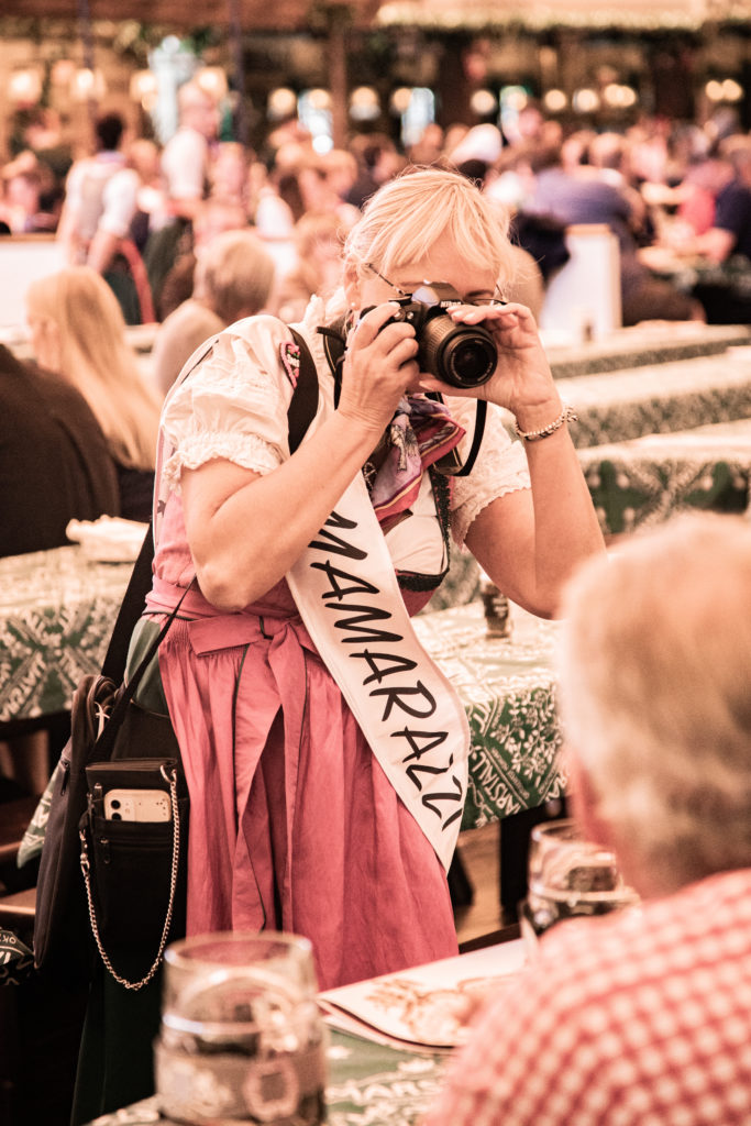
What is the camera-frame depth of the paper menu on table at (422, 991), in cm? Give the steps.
Edge pixels: (323, 1011), (526, 956)
True size across the line of sight: about 16.5 cm
Size in pixels = sqrt((526 - 323)^2 + (1011 - 956)^2) = 210 px
Focal length: about 3040 px
Depth = focal length * true size / size in pixels = 3040 * 16.5 / 210 = 238.9 cm
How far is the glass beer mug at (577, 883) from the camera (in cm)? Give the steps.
Edge pixels: (522, 936), (631, 889)
True size across the line of sight: about 8.5 cm
Size in pixels = sqrt((631 - 522)^2 + (936 - 889)^2) = 119 px
Depth = focal length * true size / size in pixels = 3040 * 8.5 / 119 = 217.1 cm
